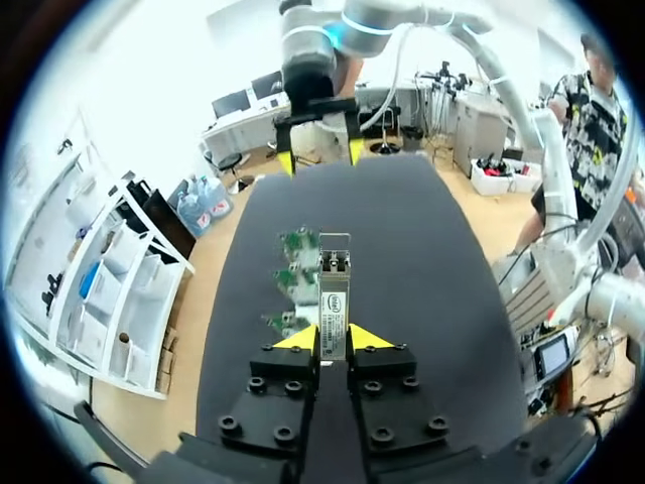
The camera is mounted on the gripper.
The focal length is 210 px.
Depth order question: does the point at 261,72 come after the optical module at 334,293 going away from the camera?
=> yep
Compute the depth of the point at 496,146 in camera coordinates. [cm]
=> 140.6 centimeters
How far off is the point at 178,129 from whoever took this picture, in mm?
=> 1784 millimeters
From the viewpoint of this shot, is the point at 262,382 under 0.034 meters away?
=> nope
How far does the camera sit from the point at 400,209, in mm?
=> 563 millimeters
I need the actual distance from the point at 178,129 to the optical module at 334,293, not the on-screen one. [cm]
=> 290.5 centimeters
